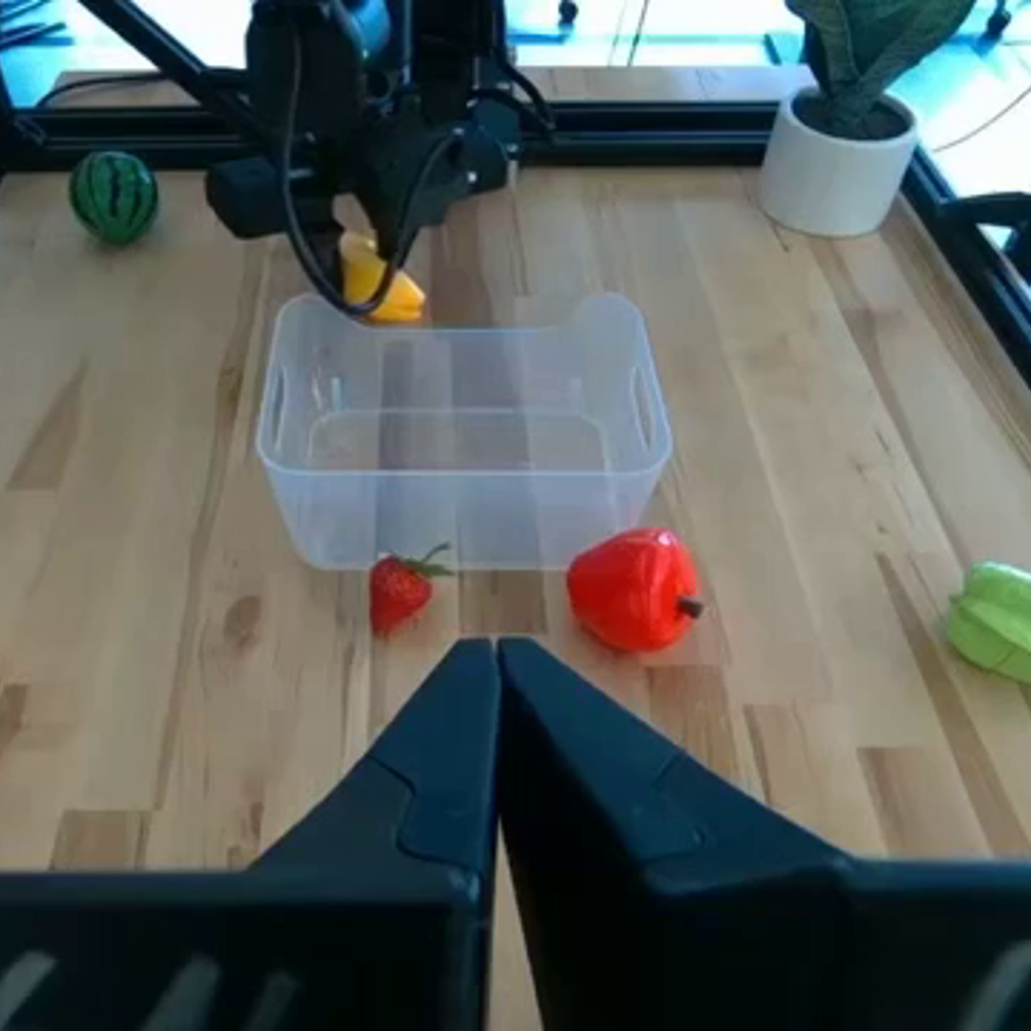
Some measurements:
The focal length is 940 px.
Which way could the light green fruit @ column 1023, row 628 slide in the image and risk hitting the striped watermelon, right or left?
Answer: left
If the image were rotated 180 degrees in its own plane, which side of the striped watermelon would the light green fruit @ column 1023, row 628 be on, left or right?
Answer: left
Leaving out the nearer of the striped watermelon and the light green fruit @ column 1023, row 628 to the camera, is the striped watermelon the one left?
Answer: yes
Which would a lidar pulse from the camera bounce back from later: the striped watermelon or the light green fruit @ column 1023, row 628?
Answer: the striped watermelon
